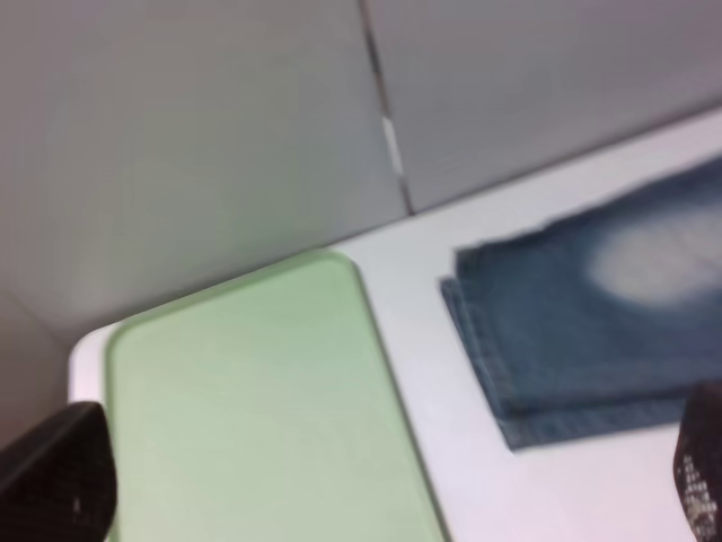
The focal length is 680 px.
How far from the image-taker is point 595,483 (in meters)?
0.48

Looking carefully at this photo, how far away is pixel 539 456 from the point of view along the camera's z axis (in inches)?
19.66

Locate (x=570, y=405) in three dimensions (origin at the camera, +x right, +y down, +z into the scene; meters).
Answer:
(0.158, 0.105, 0.512)

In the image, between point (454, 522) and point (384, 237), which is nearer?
point (454, 522)

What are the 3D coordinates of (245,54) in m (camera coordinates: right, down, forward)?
(-0.077, -0.146, 0.482)

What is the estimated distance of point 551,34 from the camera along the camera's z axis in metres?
0.55

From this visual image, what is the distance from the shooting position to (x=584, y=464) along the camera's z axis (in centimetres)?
48.9

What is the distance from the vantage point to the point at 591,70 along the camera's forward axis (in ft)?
1.89

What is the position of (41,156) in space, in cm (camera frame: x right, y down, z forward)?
(-23.2, -7.9, 51.0)

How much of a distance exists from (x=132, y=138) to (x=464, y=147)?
291 millimetres

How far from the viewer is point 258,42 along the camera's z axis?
1.564ft

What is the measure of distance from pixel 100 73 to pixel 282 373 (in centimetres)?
28.3

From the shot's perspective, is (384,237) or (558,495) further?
(384,237)

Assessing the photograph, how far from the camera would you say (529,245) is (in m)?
0.62

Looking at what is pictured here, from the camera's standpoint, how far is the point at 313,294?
656 mm

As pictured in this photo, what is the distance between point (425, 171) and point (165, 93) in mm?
254

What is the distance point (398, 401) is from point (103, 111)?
311 mm

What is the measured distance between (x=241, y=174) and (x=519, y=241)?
0.838 feet

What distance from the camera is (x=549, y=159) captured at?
64.9 cm

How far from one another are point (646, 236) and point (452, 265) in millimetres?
167
